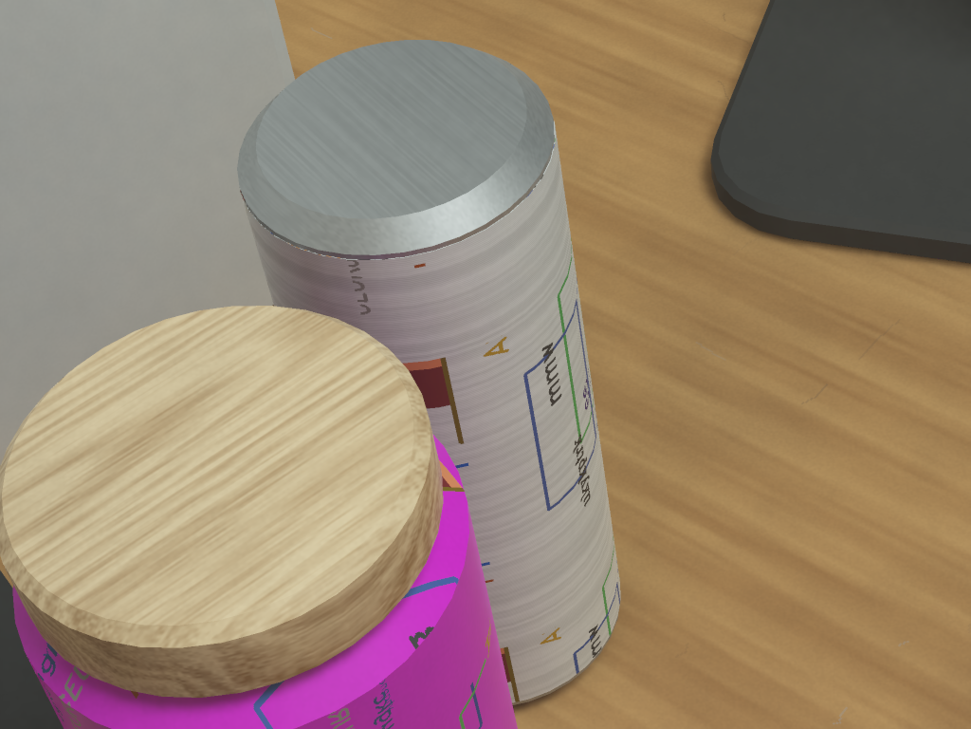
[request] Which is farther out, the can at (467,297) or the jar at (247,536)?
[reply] the can
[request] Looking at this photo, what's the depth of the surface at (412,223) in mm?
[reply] around 317 millimeters
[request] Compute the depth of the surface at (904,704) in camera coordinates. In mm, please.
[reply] around 400 millimeters
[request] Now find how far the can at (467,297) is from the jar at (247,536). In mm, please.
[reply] around 77 millimeters
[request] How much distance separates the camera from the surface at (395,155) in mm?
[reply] around 327 millimeters
